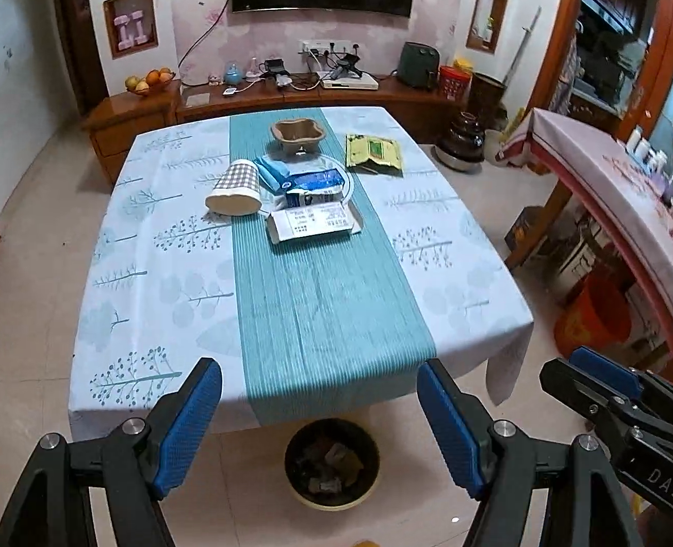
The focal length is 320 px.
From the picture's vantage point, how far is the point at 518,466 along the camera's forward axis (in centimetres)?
6.0

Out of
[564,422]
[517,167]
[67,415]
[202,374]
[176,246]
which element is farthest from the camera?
[517,167]

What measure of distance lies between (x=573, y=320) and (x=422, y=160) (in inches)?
39.21

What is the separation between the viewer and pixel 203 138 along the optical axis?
0.616m

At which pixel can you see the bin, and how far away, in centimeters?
(331, 463), 78.6 centimeters

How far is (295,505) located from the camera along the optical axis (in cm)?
73.3

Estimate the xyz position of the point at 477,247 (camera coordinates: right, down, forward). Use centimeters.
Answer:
(23.3, -4.3, 48.6)

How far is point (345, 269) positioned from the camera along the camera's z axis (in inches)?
16.96

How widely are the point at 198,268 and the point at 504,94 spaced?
246.4 cm

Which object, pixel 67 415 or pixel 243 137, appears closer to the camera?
pixel 243 137

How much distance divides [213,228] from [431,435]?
2.901 ft

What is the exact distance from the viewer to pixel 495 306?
419 millimetres

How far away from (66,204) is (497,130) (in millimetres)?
2987

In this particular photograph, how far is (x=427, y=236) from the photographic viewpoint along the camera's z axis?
0.488 meters

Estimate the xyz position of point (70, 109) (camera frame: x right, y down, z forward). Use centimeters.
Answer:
(-261.9, -169.0, 201.6)

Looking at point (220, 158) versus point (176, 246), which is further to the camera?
point (220, 158)

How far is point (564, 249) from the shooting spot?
1238 millimetres

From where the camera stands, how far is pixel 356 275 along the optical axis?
42.7 centimetres
